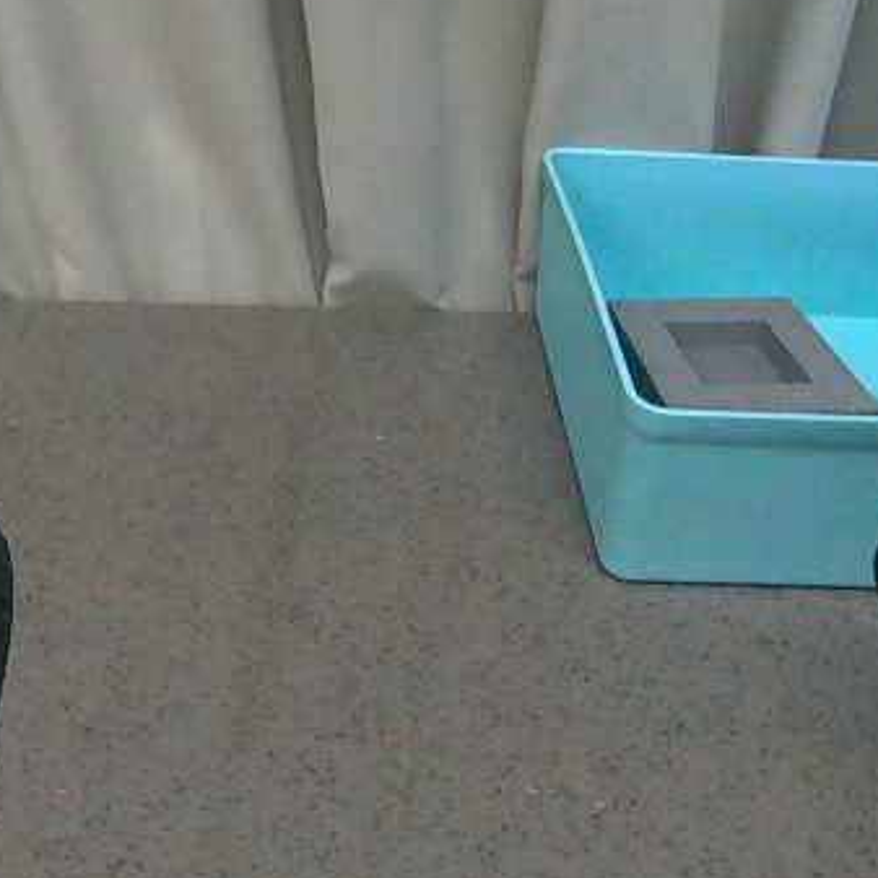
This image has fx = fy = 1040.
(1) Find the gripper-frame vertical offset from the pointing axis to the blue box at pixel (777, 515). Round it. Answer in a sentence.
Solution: In the end effector's frame, the vertical correction needed to align with the blue box at pixel (777, 515) is 8 in down.
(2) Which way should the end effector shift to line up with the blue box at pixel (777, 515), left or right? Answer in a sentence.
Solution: Horizontally, the blue box at pixel (777, 515) is offset from the gripper to the right.
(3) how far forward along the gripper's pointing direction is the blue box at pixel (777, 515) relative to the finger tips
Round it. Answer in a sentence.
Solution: To be level with the blue box at pixel (777, 515), the gripper must still advance 10 in.
